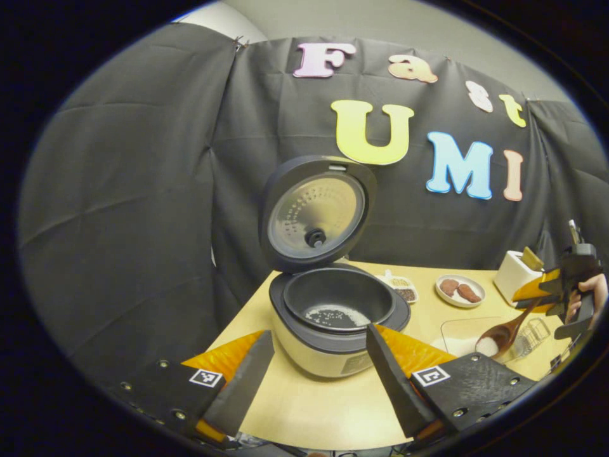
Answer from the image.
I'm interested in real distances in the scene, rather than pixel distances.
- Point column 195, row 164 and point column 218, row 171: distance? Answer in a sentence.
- Going straight from point column 195, row 164 to point column 218, row 171 covers 0.137 m.
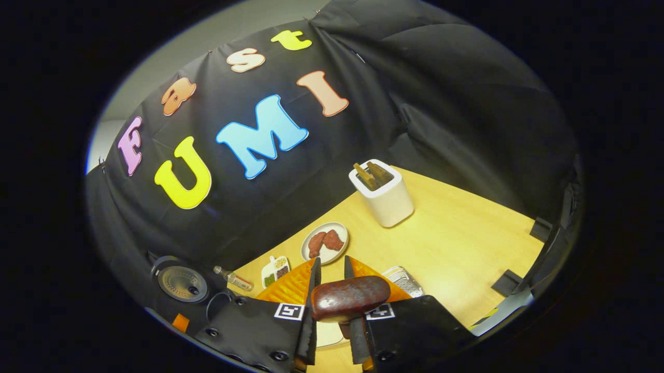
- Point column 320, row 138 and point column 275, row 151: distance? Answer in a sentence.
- Going straight from point column 320, row 138 to point column 275, row 151 covers 0.231 m.
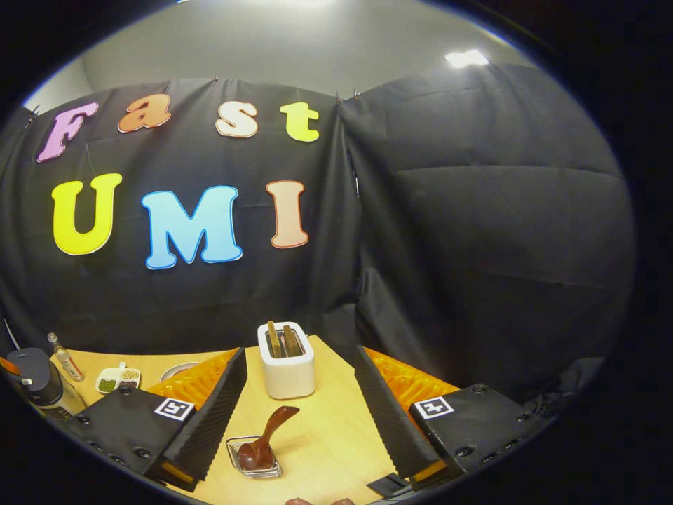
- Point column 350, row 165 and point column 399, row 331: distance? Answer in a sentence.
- Going straight from point column 350, row 165 to point column 399, row 331 covers 0.939 m.
